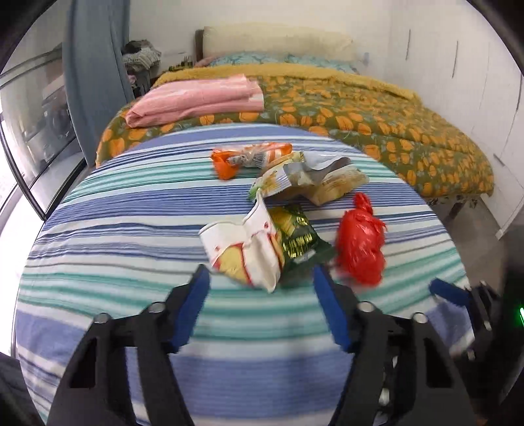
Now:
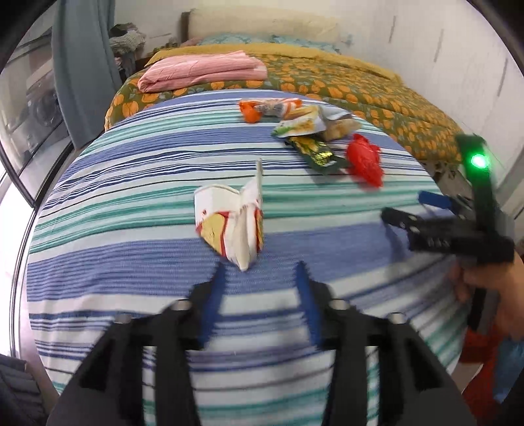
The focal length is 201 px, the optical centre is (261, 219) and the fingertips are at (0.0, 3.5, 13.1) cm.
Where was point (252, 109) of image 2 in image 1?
[225, 163]
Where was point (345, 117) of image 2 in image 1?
[339, 164]
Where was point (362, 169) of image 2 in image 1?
[351, 266]
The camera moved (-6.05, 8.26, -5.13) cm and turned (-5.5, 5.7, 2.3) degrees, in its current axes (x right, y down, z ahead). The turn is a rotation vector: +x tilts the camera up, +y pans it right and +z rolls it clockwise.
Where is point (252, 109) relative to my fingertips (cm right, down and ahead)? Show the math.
In image 1: (225, 163)
Lens distortion: large, but it mostly cancels out here
With the camera's turn undone = (225, 163) rotated by (5.5, -5.7, -2.3) degrees = (200, 142)
Shift in x = 200 − 252 = -52 px
Pixels from centre = 200 − 261 = -61 px
Depth = (focal length × move right − pixels from centre × move ahead) / shift = (201 × (-6.05) − (-61) × (-5.13)) / (-52) = (-1216.05 − 312.93) / (-52) = -1528.98 / (-52) = 29.4 cm
Right of the camera ≈ -1.4 cm
Down from the camera ≈ -18.0 cm
Offset = (right, down, depth) − fingertips = (-1.4, -18.0, 29.4) − (0.0, 3.5, 13.1) = (-1.4, -21.5, 16.3) cm
Is that point where the fingertips would close? no
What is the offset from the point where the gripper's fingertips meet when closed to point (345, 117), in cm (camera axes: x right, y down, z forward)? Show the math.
In image 1: (339, 164)
Lens distortion: too large to triangulate
Depth by eye ≈ 24.9 cm
Right of the camera ≈ 12.3 cm
Down from the camera ≈ -15.0 cm
Offset = (right, down, depth) − fingertips = (12.3, -15.0, 24.9) − (0.0, 3.5, 13.1) = (12.3, -18.5, 11.8) cm
Is that point where the fingertips would close? no
